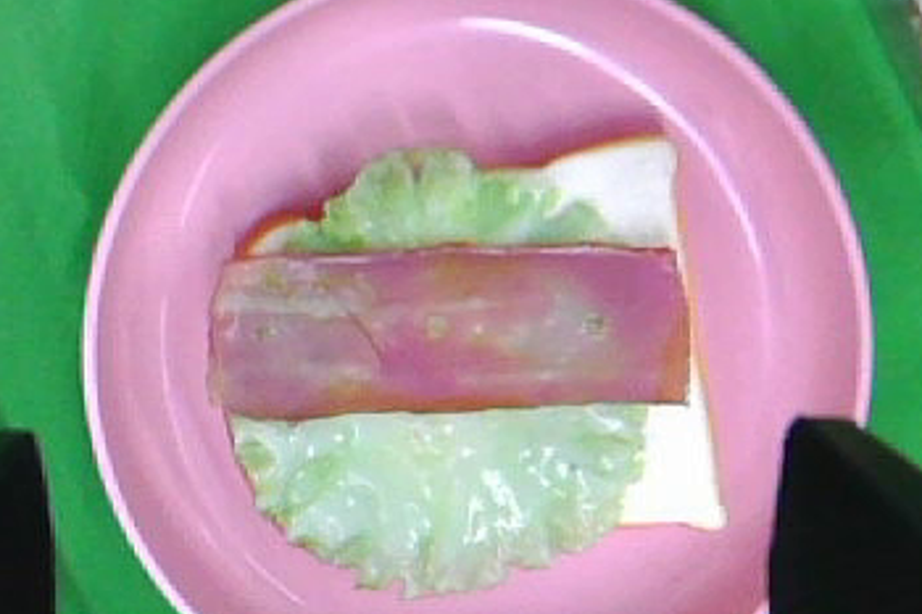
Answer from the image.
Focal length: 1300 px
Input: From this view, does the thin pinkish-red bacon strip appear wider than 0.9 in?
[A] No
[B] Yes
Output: [B]
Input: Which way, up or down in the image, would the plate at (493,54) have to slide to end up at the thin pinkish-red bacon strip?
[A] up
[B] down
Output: [B]
